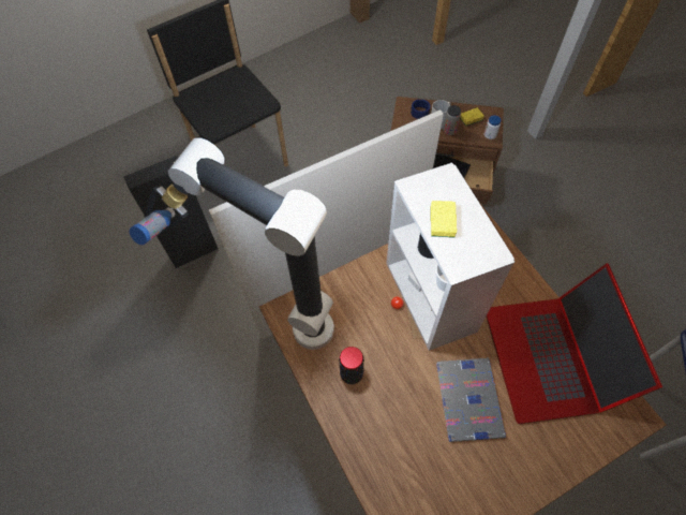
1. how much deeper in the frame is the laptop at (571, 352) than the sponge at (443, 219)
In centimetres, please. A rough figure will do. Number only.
29
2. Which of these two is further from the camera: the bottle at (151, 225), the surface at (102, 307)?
surface at (102, 307)
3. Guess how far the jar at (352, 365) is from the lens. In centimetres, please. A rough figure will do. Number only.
145
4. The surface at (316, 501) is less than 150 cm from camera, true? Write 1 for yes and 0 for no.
0
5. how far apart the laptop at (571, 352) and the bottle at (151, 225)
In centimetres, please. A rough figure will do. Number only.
127
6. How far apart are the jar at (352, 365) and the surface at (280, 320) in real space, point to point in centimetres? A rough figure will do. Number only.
33
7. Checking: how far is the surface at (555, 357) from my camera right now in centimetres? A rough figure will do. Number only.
158
